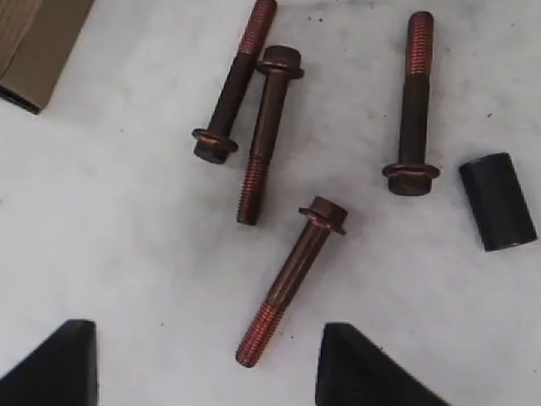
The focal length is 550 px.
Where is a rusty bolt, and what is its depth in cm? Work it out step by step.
Position in the image: (409, 176)
Edges: (411, 18), (411, 195)
Span in the image = 195 - 18 = 177 px
Physical span ≈ 7.2 cm
Depth = focal length * physical span / span in the image = 550 * 7.2 / 177 = 22.4 cm
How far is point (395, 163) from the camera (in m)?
0.21
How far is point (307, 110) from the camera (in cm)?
23.2
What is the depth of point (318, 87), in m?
0.23
